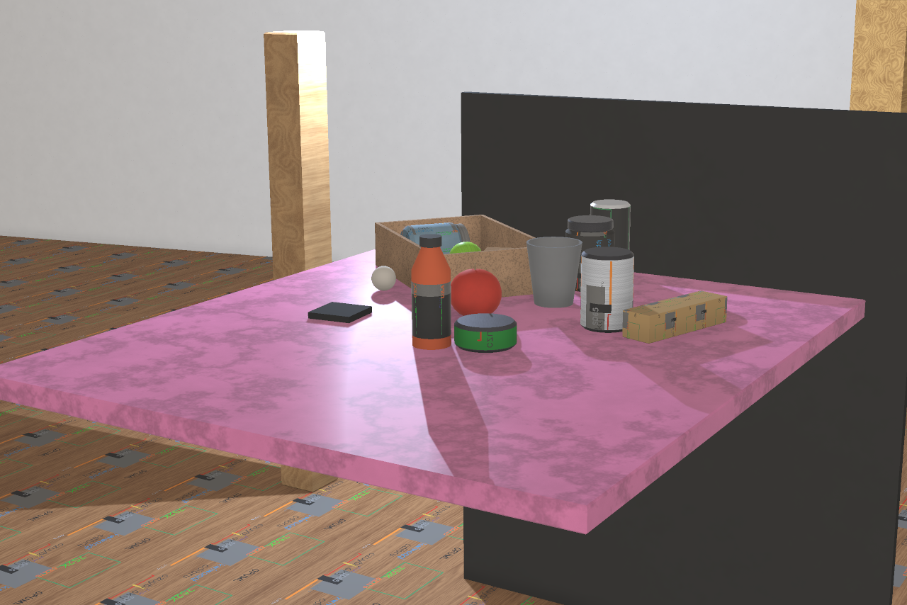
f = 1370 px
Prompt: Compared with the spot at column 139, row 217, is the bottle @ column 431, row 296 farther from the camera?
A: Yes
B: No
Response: B

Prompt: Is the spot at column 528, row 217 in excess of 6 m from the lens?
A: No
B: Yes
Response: A

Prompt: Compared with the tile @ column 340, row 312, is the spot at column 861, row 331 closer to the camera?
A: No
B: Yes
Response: A

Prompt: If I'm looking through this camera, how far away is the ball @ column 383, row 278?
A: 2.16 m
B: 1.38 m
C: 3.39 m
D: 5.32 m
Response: A

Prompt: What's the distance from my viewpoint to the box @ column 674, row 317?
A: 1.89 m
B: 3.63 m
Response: A

